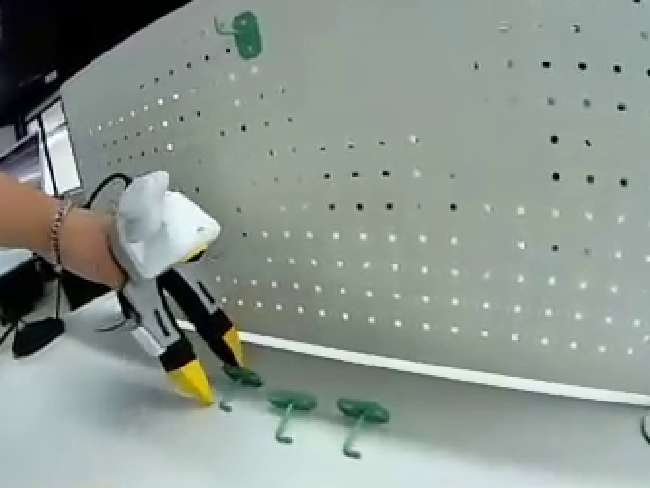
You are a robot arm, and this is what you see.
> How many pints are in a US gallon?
There are 8 pints in a US gallon.
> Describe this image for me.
A person's arm with a bracelet holds a white and black gripper with yellow tips over green hooks on a white surface, in front of a grey perforated board with another green piece near its top.
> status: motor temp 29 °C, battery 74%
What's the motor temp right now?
The motor temp is 29 °C.
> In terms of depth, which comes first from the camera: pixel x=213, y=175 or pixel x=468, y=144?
Pixel x=468, y=144.
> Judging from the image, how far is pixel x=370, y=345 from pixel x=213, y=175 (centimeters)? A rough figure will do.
23 centimetres.
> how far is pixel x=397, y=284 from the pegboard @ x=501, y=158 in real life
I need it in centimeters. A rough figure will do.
14 centimetres.
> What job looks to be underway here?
Someone seems to be using a hand-held gripper to pick up green hooks, probably to hang them on the pegboard.
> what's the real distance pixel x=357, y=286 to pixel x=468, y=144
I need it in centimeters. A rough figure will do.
16 centimetres.
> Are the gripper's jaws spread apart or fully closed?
The yellow-tipped jaws are spread apart.
